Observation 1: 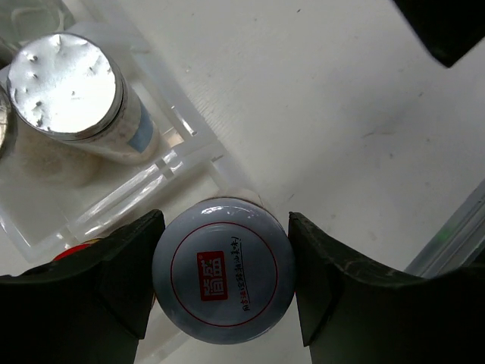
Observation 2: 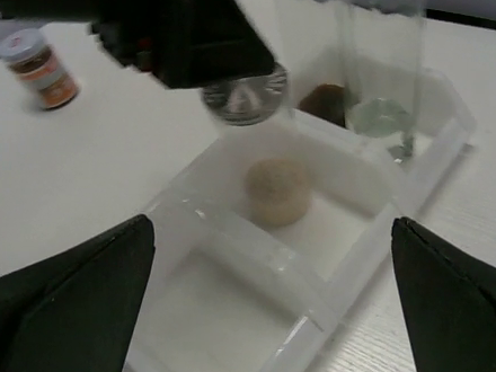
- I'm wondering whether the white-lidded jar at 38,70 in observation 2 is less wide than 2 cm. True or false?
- False
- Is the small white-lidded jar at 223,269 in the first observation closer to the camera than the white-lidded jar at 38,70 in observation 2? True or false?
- True
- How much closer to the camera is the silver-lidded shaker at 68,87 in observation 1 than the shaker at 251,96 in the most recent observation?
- 17.1 cm
